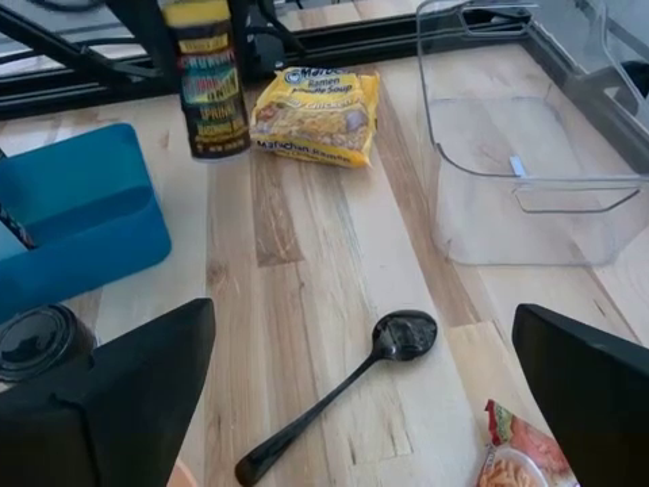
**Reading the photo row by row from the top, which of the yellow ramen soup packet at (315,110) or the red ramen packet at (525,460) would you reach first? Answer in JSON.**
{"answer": "the yellow ramen soup packet"}

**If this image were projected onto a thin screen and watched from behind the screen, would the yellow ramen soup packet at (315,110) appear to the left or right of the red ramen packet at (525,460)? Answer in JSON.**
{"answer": "right"}

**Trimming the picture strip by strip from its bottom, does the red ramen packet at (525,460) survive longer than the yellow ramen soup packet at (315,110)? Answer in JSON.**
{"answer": "no"}

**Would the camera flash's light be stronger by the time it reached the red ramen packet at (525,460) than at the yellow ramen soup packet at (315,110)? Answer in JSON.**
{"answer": "yes"}

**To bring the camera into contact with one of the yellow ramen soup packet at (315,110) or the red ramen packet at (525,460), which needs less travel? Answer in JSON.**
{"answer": "the red ramen packet"}

